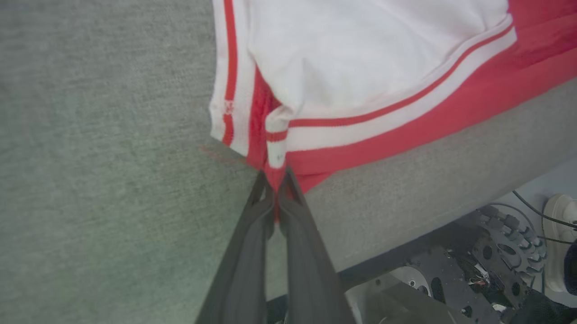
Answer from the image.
1. Has the spot at (72, 63) got more than 20 centimetres of space between it and the camera?
No
2. Has the spot at (169, 152) got more than 6 centimetres of space between it and the camera?
Yes
3. Has the spot at (114, 122) got more than 20 centimetres of space between it and the camera?
No
4. Has the spot at (179, 302) got more than 6.2 centimetres of space between it and the camera?
Yes
